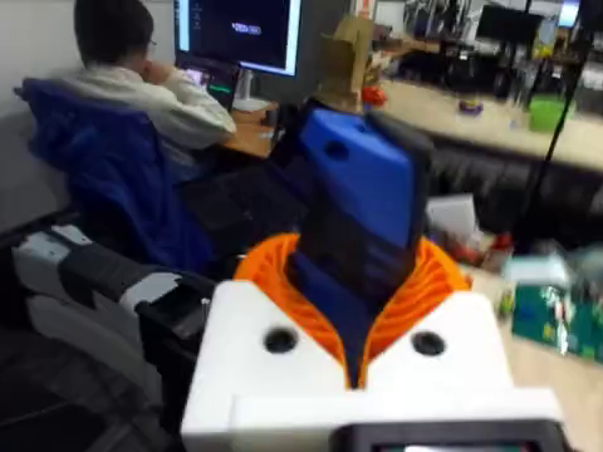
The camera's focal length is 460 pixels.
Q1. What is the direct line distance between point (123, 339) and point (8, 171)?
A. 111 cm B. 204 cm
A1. B

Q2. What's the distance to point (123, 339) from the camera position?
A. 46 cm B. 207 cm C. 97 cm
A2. A

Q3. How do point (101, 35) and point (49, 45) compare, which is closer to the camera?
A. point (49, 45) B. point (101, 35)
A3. B

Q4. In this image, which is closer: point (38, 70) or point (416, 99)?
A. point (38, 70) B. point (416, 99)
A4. A

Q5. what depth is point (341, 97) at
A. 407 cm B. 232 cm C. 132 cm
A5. B

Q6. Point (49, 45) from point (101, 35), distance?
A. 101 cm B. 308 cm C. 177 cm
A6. A

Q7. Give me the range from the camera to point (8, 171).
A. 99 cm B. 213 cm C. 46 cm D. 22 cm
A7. B

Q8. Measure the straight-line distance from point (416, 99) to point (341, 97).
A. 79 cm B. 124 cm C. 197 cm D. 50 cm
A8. D

